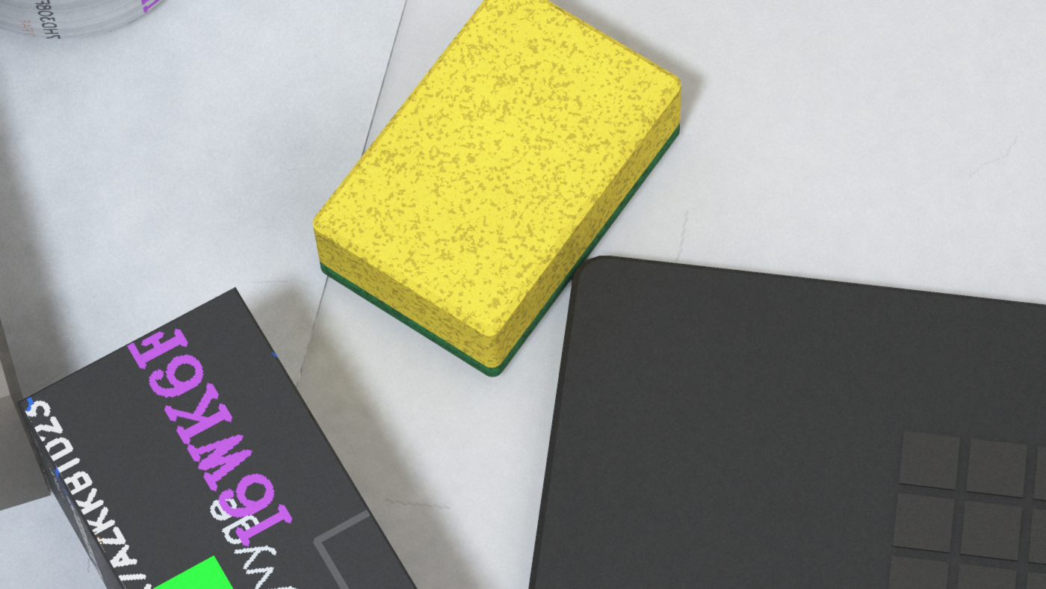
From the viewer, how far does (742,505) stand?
1.01m

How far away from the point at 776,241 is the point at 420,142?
111mm

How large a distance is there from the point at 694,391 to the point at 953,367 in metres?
0.07

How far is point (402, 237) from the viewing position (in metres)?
1.02

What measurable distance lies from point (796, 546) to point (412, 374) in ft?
0.41

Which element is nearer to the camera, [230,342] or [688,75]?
[230,342]

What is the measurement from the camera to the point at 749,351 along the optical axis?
1.03 m

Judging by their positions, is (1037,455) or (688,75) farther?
(688,75)

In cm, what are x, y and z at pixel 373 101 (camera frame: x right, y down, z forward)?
(-4.5, -5.8, 107.4)

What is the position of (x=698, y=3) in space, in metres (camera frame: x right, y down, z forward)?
(0.053, -0.089, 1.088)

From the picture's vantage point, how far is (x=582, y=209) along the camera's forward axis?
3.352 feet

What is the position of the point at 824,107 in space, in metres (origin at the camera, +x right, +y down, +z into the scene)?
(0.091, -0.056, 1.072)

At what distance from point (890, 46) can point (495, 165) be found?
5.34 inches

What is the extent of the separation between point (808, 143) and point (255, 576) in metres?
0.23

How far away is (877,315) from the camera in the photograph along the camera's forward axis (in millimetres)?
1031

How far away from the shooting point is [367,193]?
3.362 ft

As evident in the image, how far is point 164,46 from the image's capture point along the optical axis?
3.554 feet

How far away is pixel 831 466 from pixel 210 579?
0.612 feet

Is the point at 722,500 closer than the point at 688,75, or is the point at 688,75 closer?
the point at 722,500

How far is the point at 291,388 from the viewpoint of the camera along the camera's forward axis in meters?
0.96

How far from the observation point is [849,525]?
100.5 cm
